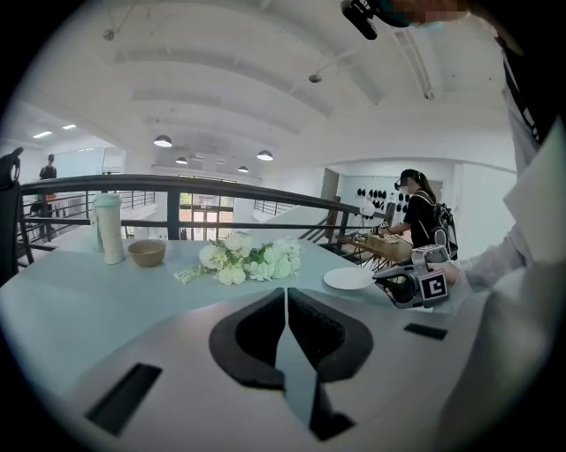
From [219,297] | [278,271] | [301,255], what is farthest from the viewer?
[301,255]

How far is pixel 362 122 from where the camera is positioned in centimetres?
248.1

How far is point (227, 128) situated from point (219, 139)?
0.687 metres

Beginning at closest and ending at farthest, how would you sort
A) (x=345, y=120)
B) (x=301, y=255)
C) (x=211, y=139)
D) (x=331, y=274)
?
(x=331, y=274), (x=301, y=255), (x=345, y=120), (x=211, y=139)

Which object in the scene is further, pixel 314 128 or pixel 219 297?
pixel 314 128

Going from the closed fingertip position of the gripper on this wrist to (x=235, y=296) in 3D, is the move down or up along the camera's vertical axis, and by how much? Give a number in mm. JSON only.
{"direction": "down", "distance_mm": 101}

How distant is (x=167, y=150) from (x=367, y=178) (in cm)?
783.2

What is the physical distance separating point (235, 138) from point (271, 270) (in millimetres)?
5552

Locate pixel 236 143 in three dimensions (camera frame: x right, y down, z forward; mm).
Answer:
(-1871, -3241, 4663)

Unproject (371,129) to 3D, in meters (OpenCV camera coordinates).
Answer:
(2.009, -2.184, 2.326)

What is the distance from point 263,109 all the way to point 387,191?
4621 millimetres

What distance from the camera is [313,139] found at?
3.771 metres

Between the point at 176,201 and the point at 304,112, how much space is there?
13.952 ft

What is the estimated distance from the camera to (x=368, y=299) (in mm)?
288

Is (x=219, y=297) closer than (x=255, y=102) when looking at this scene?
Yes

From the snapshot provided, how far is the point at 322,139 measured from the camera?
138.19 inches

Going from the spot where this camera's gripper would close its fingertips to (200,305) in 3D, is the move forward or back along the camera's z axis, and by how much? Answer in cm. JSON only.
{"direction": "forward", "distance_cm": 9.8}

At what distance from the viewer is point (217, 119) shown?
3358 mm

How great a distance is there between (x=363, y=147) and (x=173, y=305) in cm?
368.1

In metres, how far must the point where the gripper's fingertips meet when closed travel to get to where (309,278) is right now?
0.290

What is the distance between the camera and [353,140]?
107.87 inches

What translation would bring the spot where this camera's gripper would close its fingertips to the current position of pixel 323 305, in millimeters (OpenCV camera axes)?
(16, -3, -36)

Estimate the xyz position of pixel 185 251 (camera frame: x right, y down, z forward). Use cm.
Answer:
(-34.1, 9.2, 39.7)

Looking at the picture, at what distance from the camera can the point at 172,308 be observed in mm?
179

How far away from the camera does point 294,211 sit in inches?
107.78

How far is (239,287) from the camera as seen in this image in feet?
0.946

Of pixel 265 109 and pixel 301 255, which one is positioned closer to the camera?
pixel 301 255
